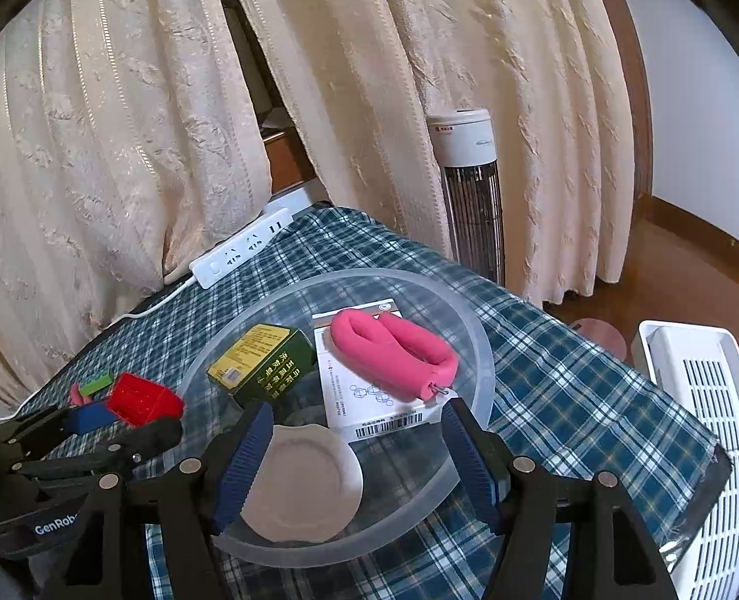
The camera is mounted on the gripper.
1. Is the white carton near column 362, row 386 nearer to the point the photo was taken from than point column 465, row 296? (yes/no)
Yes
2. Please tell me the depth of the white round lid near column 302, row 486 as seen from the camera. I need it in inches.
It's 5.1 in away.
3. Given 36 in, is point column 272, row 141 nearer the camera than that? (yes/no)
Yes
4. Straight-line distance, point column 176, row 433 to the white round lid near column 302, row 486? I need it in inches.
Just about 3.0 in.
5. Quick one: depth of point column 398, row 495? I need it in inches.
The camera is 5.4 in from point column 398, row 495.
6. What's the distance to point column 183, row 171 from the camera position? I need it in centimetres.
It's roughly 43.6 cm from the lens.
